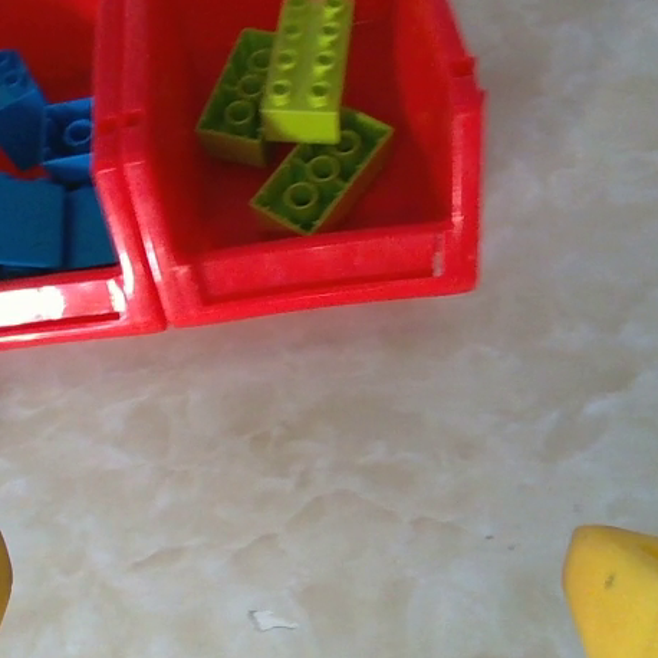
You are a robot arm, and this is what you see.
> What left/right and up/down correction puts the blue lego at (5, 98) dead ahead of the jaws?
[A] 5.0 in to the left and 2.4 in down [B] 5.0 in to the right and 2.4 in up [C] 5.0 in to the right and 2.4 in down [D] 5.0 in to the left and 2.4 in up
[D]
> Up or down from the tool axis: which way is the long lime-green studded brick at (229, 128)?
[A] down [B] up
[B]
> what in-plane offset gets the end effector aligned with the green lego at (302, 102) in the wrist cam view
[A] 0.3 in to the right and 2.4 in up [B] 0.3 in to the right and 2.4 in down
[A]
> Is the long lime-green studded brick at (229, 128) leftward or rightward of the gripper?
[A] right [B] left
[B]
